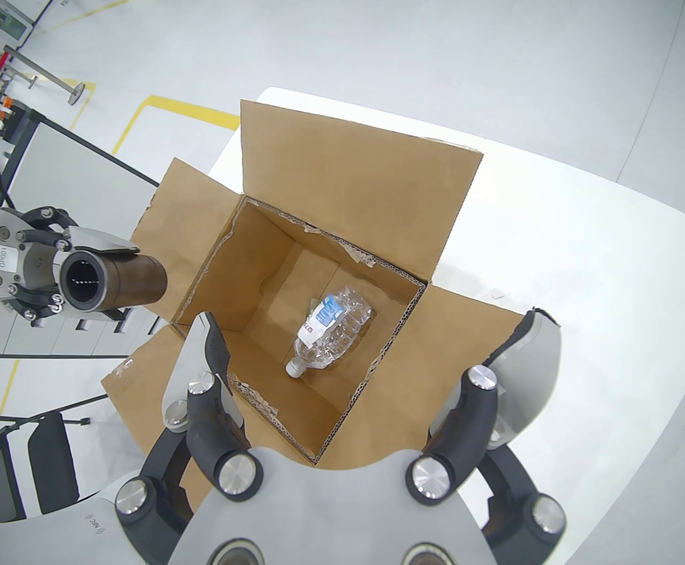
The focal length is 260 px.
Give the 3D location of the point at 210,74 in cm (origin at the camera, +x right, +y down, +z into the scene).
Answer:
(-96.5, -161.1, 180.1)

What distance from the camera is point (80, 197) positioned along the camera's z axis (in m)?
0.693

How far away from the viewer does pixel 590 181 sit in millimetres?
361

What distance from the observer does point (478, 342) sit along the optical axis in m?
0.198

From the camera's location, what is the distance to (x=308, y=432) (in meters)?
0.310

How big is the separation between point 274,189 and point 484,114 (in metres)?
1.207

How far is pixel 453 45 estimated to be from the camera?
1.178 meters

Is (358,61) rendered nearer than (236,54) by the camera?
Yes

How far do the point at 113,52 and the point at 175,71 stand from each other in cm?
153.2

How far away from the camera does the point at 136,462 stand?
140.2cm

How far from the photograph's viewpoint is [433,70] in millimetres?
1191

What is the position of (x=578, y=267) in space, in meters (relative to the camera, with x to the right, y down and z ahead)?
(0.348, -0.028, 0.353)

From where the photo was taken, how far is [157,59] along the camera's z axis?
6.913 ft

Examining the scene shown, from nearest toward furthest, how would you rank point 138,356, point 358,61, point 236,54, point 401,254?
point 401,254
point 138,356
point 358,61
point 236,54

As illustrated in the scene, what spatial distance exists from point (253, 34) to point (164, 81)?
886 mm

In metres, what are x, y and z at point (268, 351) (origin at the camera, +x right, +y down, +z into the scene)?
(-0.135, 0.129, 0.502)

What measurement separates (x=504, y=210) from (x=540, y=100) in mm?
1065

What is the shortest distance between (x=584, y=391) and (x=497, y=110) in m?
1.220

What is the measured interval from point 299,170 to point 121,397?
37.2 centimetres

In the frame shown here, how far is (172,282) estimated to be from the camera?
1.299 ft

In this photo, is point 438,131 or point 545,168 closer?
point 545,168

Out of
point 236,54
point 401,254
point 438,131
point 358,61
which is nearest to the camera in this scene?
point 401,254
